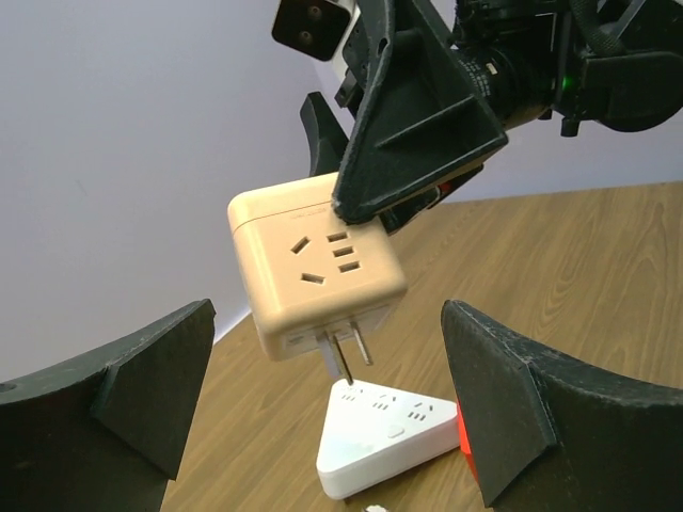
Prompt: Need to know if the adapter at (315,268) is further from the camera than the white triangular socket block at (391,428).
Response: no

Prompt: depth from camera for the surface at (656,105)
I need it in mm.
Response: The surface at (656,105) sits about 236 mm away.

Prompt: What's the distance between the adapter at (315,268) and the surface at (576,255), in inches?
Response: About 19.4 in, straight-line.

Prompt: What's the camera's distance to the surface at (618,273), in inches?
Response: The camera is 18.7 in from the surface at (618,273).

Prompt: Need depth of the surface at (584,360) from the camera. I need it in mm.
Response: The surface at (584,360) sits about 394 mm away.

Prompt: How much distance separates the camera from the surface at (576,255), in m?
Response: The camera is 0.535 m from the surface at (576,255).

